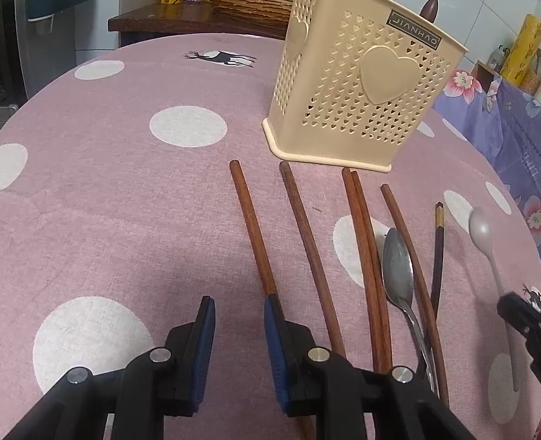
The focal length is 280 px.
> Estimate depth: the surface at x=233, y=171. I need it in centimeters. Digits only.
20.5
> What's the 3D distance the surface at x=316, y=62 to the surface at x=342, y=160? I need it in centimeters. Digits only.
10.4
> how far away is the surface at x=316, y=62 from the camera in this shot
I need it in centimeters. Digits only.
16.4
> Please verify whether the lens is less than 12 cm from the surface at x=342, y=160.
no
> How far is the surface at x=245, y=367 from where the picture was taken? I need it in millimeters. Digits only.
124
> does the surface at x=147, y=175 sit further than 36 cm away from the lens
no
